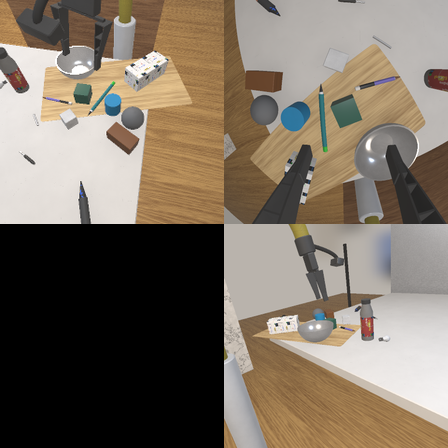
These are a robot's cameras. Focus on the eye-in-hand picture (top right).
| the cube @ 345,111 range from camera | 208 mm |
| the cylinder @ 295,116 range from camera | 211 mm |
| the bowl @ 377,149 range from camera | 266 mm |
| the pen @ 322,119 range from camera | 247 mm |
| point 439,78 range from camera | 171 mm |
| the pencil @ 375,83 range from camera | 224 mm |
